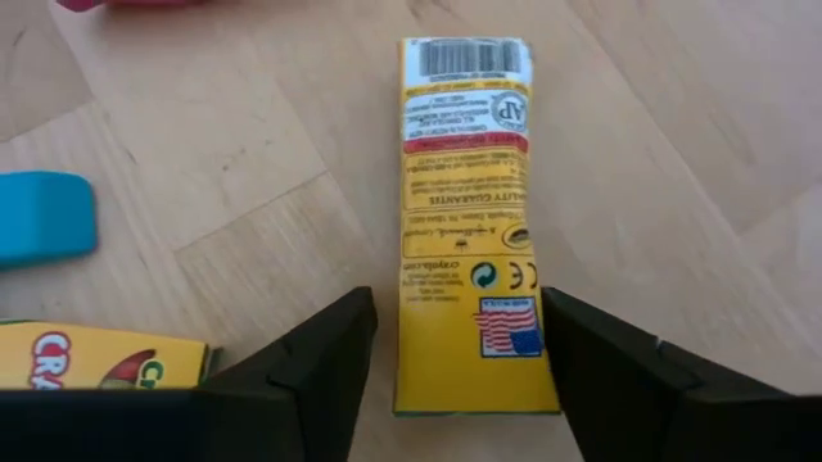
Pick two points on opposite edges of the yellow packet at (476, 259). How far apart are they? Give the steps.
Real size ~ 8.3 cm
Edge pixels: (476, 37), (476, 412)
Size in pixels = 412 - 37 = 375 px
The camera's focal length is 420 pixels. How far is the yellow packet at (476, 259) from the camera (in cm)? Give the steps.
Depth = focal length * real size / size in pixels = 420 * 8.3 / 375 = 9.3 cm
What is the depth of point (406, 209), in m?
0.091
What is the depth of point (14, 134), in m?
0.102
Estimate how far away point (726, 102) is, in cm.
12.0
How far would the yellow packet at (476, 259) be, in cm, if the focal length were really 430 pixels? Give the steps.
Depth = focal length * real size / size in pixels = 430 * 8.3 / 375 = 9.5 cm
